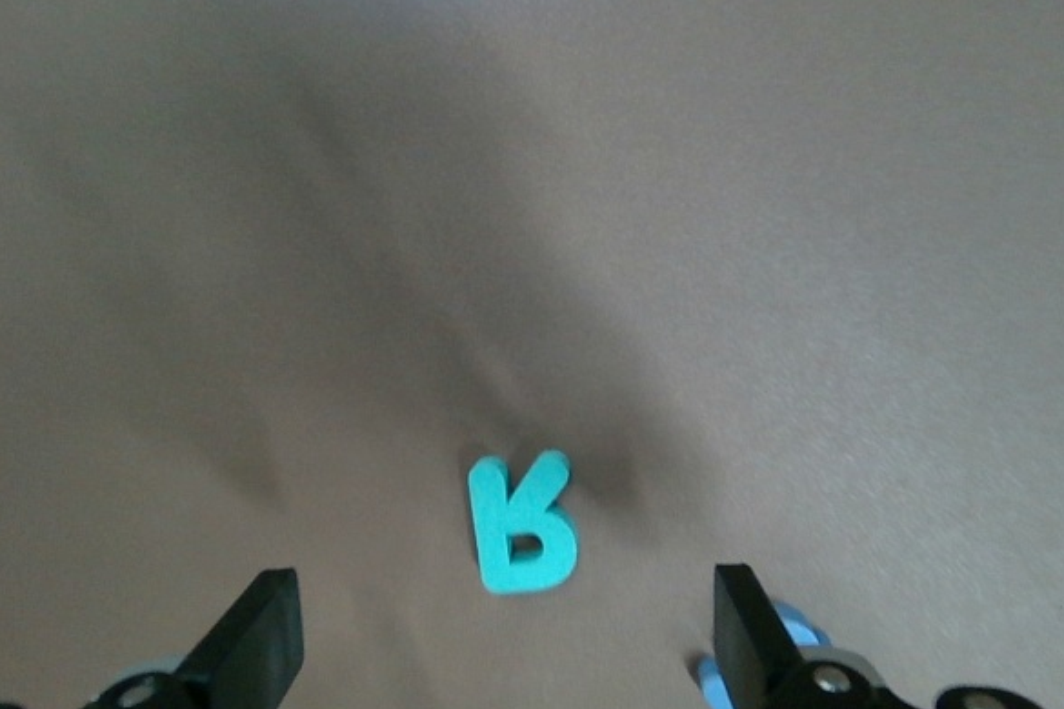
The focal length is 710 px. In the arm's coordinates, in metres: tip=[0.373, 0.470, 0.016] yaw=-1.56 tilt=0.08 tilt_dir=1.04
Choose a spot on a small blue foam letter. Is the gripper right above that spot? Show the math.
Small blue foam letter: pixel (504, 517)
Spot straight below the gripper: (515, 553)
Offset right in the picture ≈ -0.003 m
Offset up in the picture ≈ 0.009 m
Picture right, in the arm's axes = (cos(yaw), sin(yaw)) = (cos(-1.56), sin(-1.56)) = (0.011, -1.000)
Picture up, in the arm's axes = (-sin(yaw), cos(yaw)) = (1.000, 0.011)
Move = offset right × picture right + offset up × picture up = -0.003 × (0.011, -1.000) + 0.009 × (1.000, 0.011) = (0.009, 0.003) m
New position = tip + move = (0.373, 0.470) + (0.009, 0.003) = (0.382, 0.473) m
Distance to move = √(0.009² + 0.003²) = 0.009 m
Lined up (within 0.02 m)? 0.009 < 0.02, so yes
